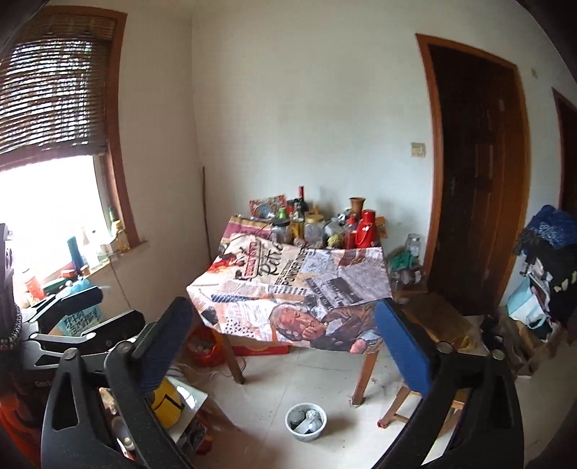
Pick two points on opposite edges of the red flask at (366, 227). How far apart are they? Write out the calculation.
Physical span ≈ 17.3 cm
Edge pixels: (364, 248), (368, 209)
Span in the image = √((368 - 364)² + (248 - 209)²) = 39 px
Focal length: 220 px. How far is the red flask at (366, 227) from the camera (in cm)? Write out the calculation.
Depth = focal length · physical span / span in the image = 220 · 17.3 / 39 = 97.6 cm
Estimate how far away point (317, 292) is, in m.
0.742
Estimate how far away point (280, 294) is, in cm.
75.1
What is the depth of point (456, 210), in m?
1.694
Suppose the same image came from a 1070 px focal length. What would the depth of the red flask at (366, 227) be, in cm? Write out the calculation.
Depth = focal length · physical span / span in the image = 1070 · 17.3 / 39 = 474.6 cm
